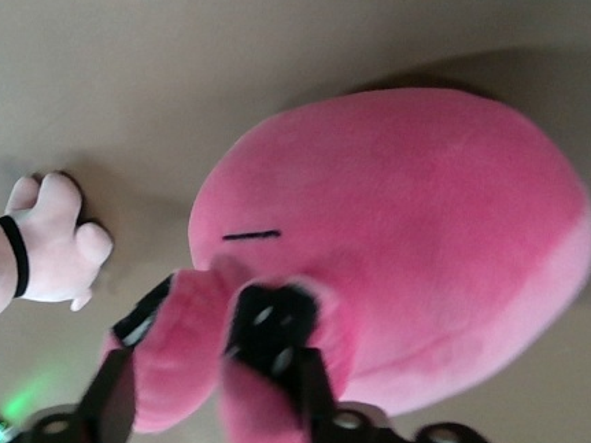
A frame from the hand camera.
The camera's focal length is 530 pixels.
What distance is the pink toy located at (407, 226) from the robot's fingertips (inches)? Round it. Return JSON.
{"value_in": 4}
